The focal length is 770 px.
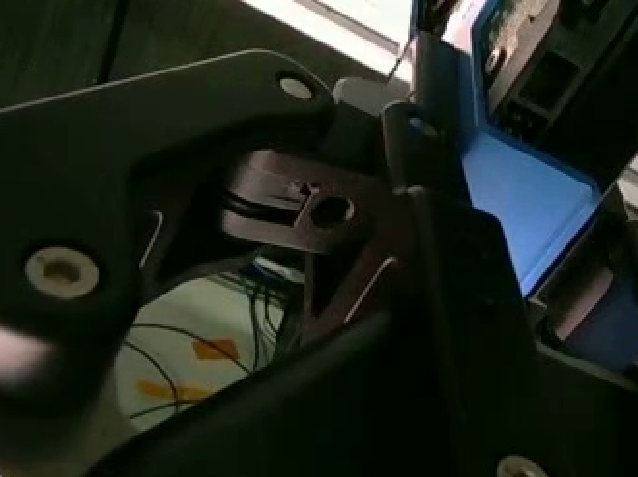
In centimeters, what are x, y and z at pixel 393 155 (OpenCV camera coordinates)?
(1.1, -1.2, 10.8)

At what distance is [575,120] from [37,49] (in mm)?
1448

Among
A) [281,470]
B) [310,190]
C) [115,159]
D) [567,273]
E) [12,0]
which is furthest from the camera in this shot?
[12,0]

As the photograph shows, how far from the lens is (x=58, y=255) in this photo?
2.93 inches

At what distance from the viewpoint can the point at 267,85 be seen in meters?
0.108

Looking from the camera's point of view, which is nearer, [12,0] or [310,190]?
[310,190]

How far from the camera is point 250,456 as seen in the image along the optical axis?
67mm

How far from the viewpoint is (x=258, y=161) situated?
10.7 cm

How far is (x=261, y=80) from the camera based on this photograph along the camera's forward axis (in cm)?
10.9

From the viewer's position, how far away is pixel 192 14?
1328 millimetres

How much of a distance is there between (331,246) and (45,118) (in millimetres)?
44

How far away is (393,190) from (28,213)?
1.80 inches

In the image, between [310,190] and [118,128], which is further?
[310,190]

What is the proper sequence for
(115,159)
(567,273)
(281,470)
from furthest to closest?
(567,273), (115,159), (281,470)

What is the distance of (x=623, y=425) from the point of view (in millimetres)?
84

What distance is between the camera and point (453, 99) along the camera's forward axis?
0.438 feet

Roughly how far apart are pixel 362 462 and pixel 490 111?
0.076 meters

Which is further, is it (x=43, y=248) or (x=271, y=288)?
(x=271, y=288)

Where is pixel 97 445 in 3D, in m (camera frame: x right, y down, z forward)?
(-0.020, 0.018, 0.074)

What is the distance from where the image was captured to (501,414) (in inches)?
2.85

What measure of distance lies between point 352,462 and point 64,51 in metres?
1.466

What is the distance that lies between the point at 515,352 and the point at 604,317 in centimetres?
4.5

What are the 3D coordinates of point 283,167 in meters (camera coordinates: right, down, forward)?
(-0.005, -0.010, 0.108)
